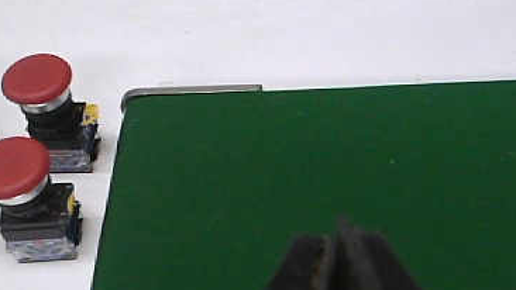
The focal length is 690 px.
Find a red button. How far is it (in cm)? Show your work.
Position in the image: (35, 80)
Opposite edges: (3, 79), (71, 79)
Size in the image = 71 - 3 = 68 px
Real size ≈ 3.7 cm
Depth = focal length * real size / size in the image = 690 * 3.7 / 68 = 37.5 cm
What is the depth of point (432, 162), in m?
0.364
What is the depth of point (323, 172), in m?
0.359
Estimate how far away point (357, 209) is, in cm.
34.5
